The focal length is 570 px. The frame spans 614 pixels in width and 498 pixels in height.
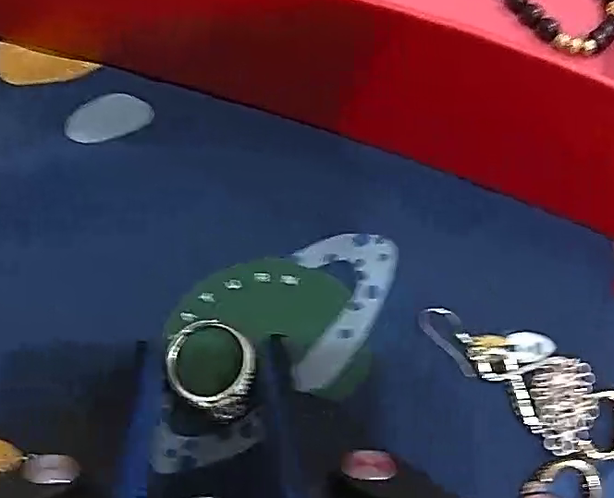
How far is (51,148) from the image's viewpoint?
15.2cm

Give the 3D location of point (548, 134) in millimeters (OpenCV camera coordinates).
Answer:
(56, -25, 122)

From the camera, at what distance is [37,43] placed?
0.552 ft

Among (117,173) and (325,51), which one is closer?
(325,51)

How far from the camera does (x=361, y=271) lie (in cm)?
13.9

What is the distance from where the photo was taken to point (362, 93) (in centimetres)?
13.6

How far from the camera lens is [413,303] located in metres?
0.135

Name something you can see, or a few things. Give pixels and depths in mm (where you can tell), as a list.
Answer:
- red box (299, 50): 131 mm
- green-stone ring (209, 371)

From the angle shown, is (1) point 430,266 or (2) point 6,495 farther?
(1) point 430,266

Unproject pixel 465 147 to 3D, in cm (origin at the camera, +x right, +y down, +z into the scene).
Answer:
(4.0, -2.5, 13.8)

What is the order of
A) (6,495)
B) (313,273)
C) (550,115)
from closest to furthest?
(6,495)
(550,115)
(313,273)

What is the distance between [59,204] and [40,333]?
0.120 feet

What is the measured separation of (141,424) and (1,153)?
0.340ft

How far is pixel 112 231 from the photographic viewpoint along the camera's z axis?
14.1cm

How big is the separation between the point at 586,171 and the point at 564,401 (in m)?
0.054

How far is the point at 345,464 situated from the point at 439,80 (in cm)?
8.3

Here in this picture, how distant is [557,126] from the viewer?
0.390 feet

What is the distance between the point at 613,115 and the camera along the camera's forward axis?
108 millimetres
